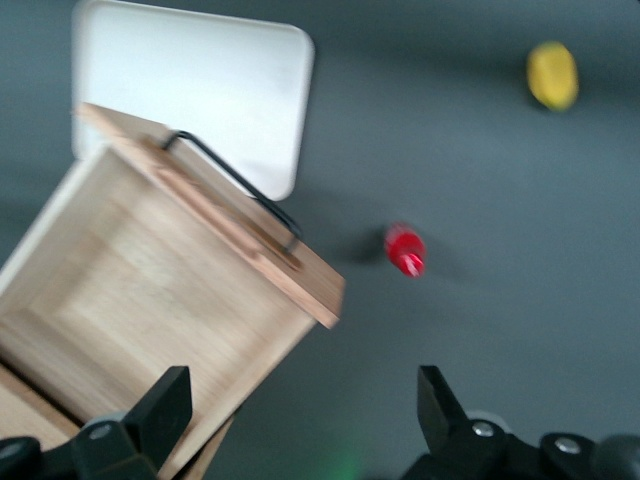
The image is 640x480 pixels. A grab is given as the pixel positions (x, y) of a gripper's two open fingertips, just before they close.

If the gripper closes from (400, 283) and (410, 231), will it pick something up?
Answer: Yes

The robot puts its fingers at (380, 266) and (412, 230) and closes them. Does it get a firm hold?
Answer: No

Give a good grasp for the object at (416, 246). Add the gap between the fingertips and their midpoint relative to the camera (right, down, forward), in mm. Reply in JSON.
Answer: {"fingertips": [[409, 284], [416, 232]], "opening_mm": 69, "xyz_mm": [112, 23, 488]}

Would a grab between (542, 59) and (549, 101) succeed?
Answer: No

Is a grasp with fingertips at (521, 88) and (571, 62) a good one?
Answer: Yes

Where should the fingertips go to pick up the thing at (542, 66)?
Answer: [[541, 48], [549, 111]]

